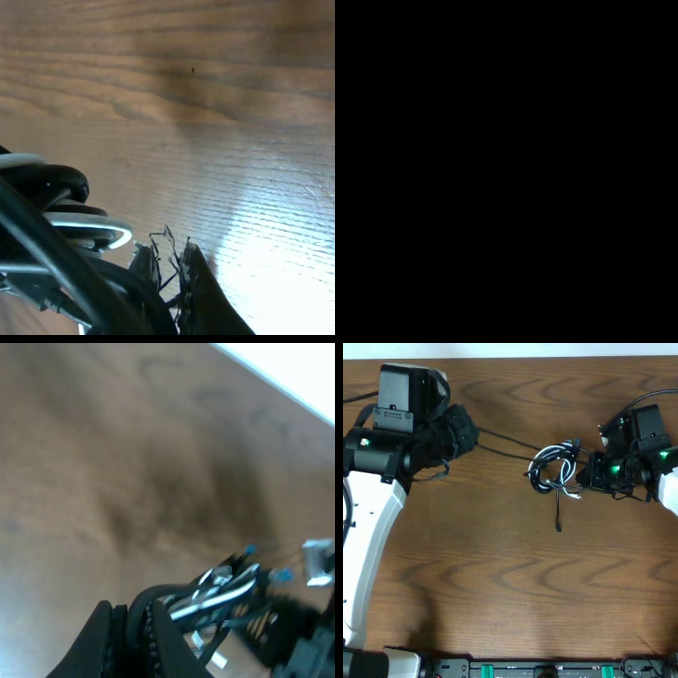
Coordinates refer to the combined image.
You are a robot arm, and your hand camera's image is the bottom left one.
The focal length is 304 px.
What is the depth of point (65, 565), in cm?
35.2
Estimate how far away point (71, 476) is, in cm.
35.8
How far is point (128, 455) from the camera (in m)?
0.400
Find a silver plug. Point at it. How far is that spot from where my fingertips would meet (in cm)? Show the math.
Where the fingertips would meet: at (126, 617), depth: about 9.5 cm
Silver plug: at (318, 559), depth: about 26.7 cm
Ahead = object depth - fingertip depth = 26.7 - 9.5 = 17.2 cm
Right of the fingertips: about 16.9 cm
Down from the fingertips: about 1.0 cm
Distance = sqrt(ahead^2 + right^2 + down^2) = sqrt(17.2^2 + 16.9^2 + 1.0^2) = 24.1 cm
